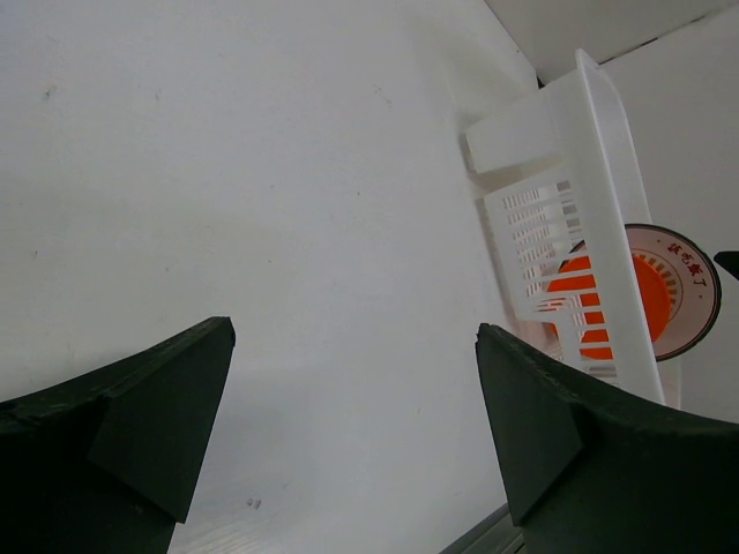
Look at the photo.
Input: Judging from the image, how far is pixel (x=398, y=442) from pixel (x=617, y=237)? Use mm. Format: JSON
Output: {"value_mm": 283}
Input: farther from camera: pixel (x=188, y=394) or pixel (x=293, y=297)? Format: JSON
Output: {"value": "pixel (x=293, y=297)"}
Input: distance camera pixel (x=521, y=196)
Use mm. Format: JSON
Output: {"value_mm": 495}
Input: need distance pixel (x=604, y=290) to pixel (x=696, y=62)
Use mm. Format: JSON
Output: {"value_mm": 590}
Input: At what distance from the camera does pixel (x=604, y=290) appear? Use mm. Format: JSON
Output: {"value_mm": 451}
